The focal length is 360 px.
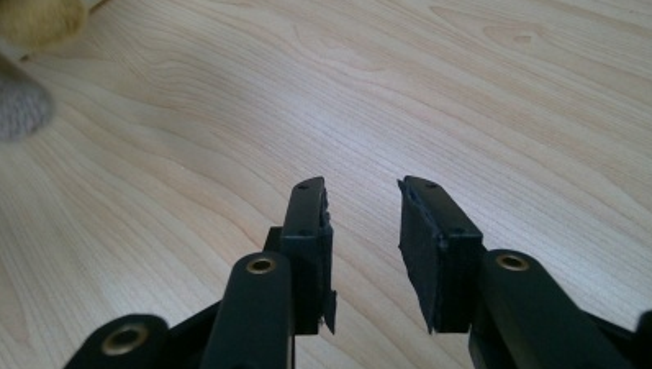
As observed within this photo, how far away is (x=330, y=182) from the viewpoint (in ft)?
0.617

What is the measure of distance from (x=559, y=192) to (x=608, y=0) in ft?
0.457

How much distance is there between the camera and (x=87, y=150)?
22.8cm

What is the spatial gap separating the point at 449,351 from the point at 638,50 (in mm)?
196

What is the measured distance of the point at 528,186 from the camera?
0.170m

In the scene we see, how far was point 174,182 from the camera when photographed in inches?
8.04

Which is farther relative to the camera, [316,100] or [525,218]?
[316,100]

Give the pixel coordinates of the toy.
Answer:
(20,74)

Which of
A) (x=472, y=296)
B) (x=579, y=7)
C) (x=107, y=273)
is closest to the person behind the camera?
(x=472, y=296)

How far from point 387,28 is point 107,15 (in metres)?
0.231

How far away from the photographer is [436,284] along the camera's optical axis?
0.243 ft

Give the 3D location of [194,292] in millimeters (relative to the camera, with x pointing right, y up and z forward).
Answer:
(-63, -52, 173)

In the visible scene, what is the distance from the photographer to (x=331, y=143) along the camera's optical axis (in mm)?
199

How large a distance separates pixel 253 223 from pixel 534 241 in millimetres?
134

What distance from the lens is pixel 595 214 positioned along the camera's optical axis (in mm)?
159

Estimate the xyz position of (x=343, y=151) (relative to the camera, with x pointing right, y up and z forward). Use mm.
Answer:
(9, 18, 195)

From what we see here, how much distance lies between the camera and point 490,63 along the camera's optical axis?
0.676 feet

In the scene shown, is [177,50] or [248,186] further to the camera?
[177,50]
